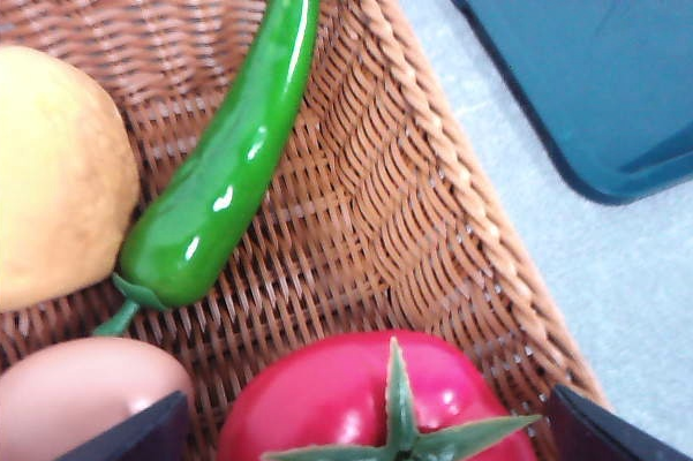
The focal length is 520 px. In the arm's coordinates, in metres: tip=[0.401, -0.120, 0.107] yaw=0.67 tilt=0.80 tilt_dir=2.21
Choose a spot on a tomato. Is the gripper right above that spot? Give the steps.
Tomato: at (378, 446)
Going straight down, the gripper lands at: (374, 403)
Error right in the image ≈ 0.001 m
Error up in the image ≈ -0.010 m
Image right, in the arm's axes = (cos(yaw), sin(yaw)) = (cos(0.67), sin(0.67)) = (0.784, 0.621)
Image up, in the arm's axes = (-sin(yaw), cos(yaw)) = (-0.621, 0.784)
Move = error right × image right + error up × image up = 0.001 × (0.784, 0.621) + (-0.010) × (-0.621, 0.784) = (0.007, -0.007) m
New position = tip + move = (0.401, -0.120) + (0.007, -0.007) = (0.408, -0.127) m
Distance to move = √(0.007² + (-0.007)²) = 0.010 m
Lined up (within 0.02 m)? 0.010 < 0.02, so yes
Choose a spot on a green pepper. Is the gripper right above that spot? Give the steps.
Green pepper: at (224, 174)
Going straight down, the gripper lands at: (374, 403)
Error right in the image ≈ -0.052 m
Error up in the image ≈ 0.087 m
Image right, in the arm's axes = (cos(yaw), sin(yaw)) = (cos(0.67), sin(0.67)) = (0.784, 0.621)
Image up, in the arm's axes = (-sin(yaw), cos(yaw)) = (-0.621, 0.784)
Move = error right × image right + error up × image up = -0.052 × (0.784, 0.621) + 0.087 × (-0.621, 0.784) = (-0.095, 0.036) m
New position = tip + move = (0.401, -0.120) + (-0.095, 0.036) = (0.306, -0.084) m
Distance to move = √((-0.095)² + 0.036²) = 0.102 m
Lined up (within 0.02 m)? 0.102 ≥ 0.02, so no
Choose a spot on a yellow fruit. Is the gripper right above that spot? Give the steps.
Yellow fruit: at (51, 174)
Going straight down, the gripper lands at: (374, 403)
Error right in the image ≈ -0.096 m
Error up in the image ≈ 0.070 m
Image right, in the arm's axes = (cos(yaw), sin(yaw)) = (cos(0.67), sin(0.67)) = (0.784, 0.621)
Image up, in the arm's axes = (-sin(yaw), cos(yaw)) = (-0.621, 0.784)
Move = error right × image right + error up × image up = -0.096 × (0.784, 0.621) + 0.070 × (-0.621, 0.784) = (-0.119, -0.005) m
New position = tip + move = (0.401, -0.120) + (-0.119, -0.005) = (0.282, -0.125) m
Distance to move = √((-0.119)² + (-0.005)²) = 0.119 m
Lined up (within 0.02 m)? 0.119 ≥ 0.02, so no
